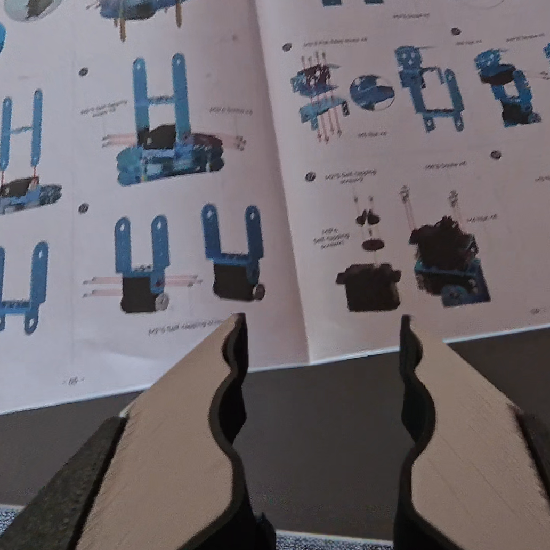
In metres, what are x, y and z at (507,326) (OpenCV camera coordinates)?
(0.105, 0.024, 0.181)

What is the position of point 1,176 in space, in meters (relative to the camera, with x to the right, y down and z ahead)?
(-0.137, -0.045, 0.256)

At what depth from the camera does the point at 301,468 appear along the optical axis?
16.8 centimetres

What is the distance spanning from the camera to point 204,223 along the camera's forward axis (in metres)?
0.219

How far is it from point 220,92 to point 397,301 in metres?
0.146

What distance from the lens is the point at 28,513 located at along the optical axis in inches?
2.75

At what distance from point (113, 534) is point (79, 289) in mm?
168

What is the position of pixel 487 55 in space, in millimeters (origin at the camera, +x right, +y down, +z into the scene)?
(120, -118, 254)

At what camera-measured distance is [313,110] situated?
0.247 metres

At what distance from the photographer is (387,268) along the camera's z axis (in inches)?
7.93

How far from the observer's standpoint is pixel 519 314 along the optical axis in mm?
183

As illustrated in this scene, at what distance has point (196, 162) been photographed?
0.769 feet

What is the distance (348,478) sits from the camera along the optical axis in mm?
163

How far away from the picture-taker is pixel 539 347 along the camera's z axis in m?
0.175
